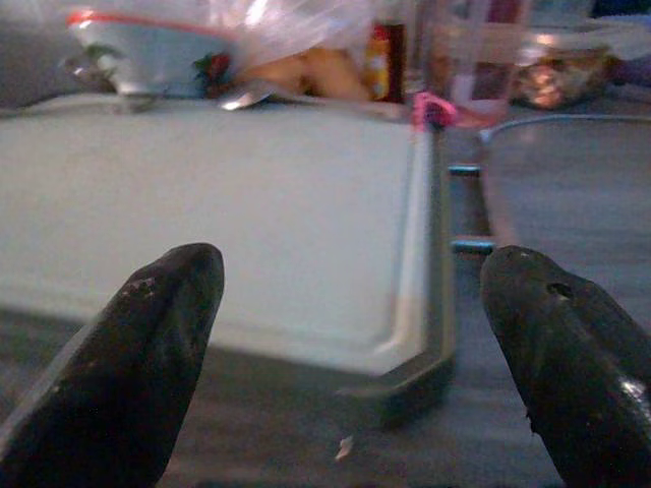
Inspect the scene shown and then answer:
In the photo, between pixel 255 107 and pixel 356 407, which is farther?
pixel 255 107

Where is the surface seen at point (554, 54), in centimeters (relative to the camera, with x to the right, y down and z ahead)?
(19.8, -16.6, 36.2)

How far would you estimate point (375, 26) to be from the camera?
34.9 cm

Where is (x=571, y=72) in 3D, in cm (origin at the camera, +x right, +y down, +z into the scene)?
(21.8, -15.3, 37.1)

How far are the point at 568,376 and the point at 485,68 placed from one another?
1.111 feet

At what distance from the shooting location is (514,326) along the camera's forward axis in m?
0.084

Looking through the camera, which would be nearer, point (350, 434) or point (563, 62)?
point (350, 434)

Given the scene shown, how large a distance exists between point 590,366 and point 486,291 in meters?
0.037

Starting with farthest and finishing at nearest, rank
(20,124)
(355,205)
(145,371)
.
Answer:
1. (20,124)
2. (355,205)
3. (145,371)

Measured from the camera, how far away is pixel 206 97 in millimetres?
368

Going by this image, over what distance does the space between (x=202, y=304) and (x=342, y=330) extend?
71mm

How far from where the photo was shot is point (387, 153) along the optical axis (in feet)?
0.895

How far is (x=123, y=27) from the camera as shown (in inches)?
12.21

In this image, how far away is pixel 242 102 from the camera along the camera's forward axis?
0.347 meters

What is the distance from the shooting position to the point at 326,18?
0.335m

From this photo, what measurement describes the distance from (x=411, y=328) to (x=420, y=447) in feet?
0.125

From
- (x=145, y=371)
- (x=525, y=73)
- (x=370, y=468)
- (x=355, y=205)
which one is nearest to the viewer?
(x=145, y=371)

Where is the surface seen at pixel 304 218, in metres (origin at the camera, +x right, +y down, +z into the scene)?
(-0.012, -0.013, 0.209)

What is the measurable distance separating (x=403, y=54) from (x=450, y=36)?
0.148 feet

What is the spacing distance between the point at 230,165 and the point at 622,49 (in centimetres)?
35.9

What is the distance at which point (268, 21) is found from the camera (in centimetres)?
33.8

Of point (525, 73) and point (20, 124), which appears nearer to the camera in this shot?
point (20, 124)

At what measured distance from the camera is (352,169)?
0.834ft
